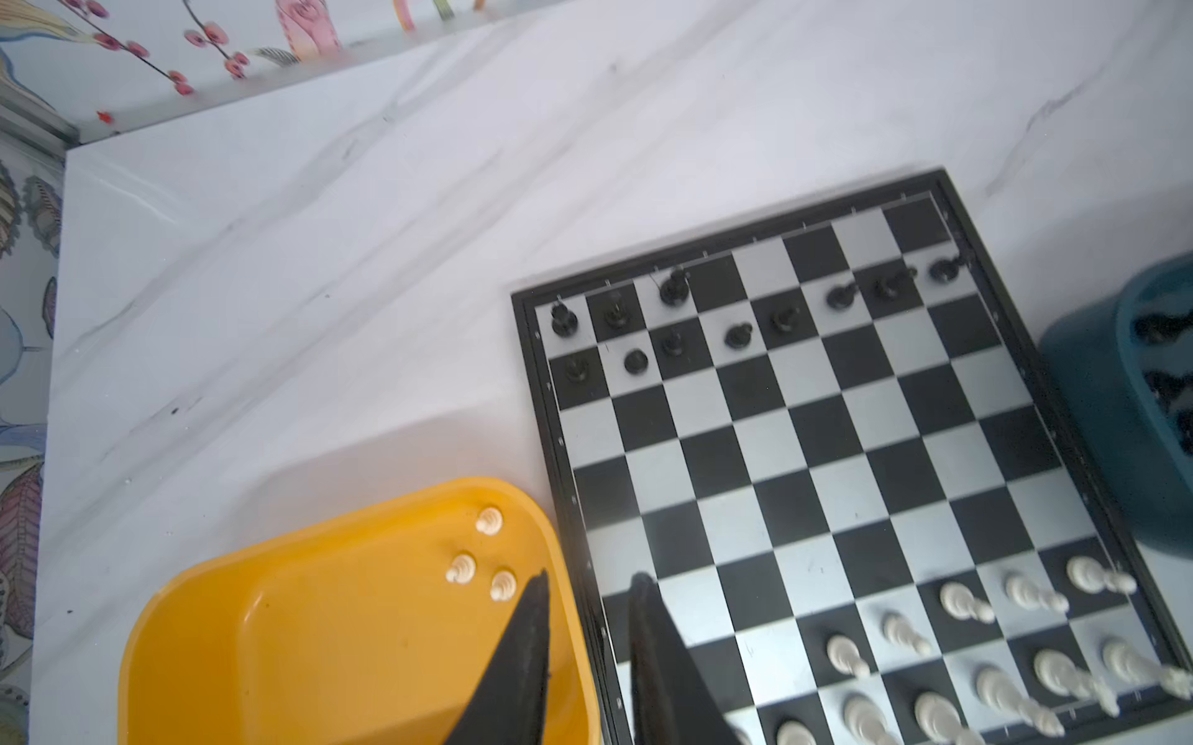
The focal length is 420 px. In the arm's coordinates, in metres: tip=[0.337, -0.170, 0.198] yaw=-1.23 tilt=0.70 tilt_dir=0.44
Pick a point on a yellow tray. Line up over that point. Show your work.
Yellow tray: pixel (291, 632)
Where the gripper would land: (610, 517)
Error right in the image ≈ -0.217 m
Error up in the image ≈ -0.071 m
Image right, in the arm's axes = (cos(yaw), sin(yaw)) = (cos(-1.23), sin(-1.23)) = (0.334, -0.942)
Image up, in the arm's axes = (-sin(yaw), cos(yaw)) = (0.942, 0.334)
Move = error right × image right + error up × image up = -0.217 × (0.334, -0.942) + (-0.071) × (0.942, 0.334) = (-0.139, 0.181) m
Goal = tip + move = (0.337, -0.170) + (-0.139, 0.181) = (0.198, 0.011) m
Distance to move = √((-0.139)² + 0.181²) = 0.228 m
Lined up already (within 0.02 m)? 0.228 ≥ 0.02, so no
